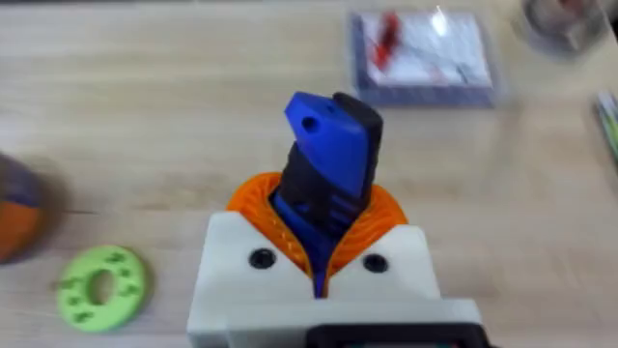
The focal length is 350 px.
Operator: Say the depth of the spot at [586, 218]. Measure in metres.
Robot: Roughly 0.439 m.
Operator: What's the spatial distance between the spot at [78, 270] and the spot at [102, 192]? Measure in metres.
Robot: About 0.102 m, straight-line.
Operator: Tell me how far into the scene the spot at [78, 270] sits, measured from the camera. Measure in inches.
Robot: Roughly 15.7 in.
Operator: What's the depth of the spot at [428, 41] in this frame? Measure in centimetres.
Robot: The spot at [428, 41] sits about 49.6 cm away.
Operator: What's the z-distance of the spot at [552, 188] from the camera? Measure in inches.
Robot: About 17.9 in.
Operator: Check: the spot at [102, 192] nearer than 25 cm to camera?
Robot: No
